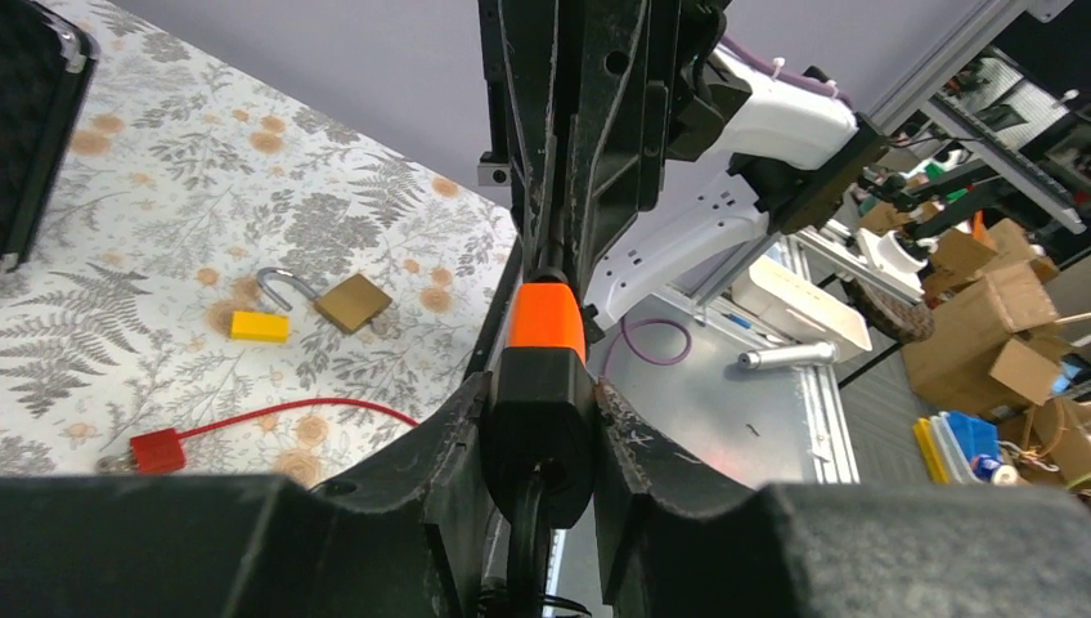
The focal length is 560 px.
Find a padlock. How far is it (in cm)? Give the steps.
Pixel: (354, 301)
Edges: (261, 269), (378, 312)
Span in the image = sqrt((378 - 261)^2 + (312 - 269)^2) = 125 px
Real span: about 12.7 cm
Distance from the camera = focal length * real span / span in the image = 560 * 12.7 / 125 = 56.9 cm
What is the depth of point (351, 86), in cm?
79.3
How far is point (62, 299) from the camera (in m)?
0.481
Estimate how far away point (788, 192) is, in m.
0.501
